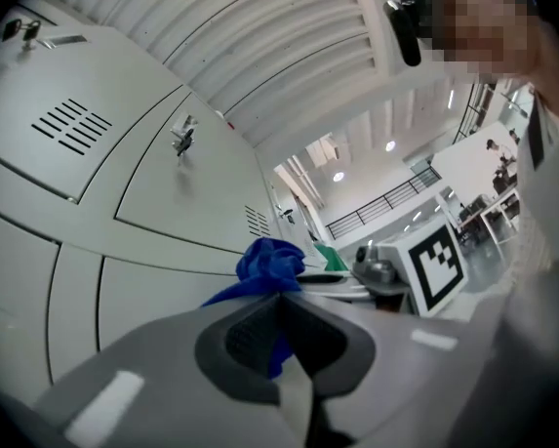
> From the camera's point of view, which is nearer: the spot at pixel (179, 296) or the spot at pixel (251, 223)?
spot at pixel (179, 296)
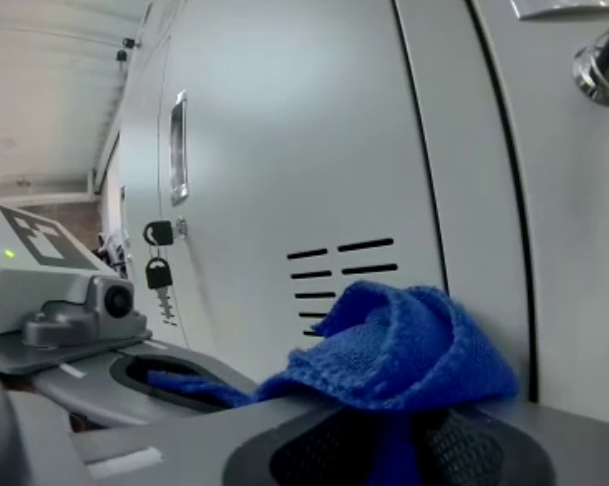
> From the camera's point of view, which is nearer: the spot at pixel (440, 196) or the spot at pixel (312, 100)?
spot at pixel (440, 196)
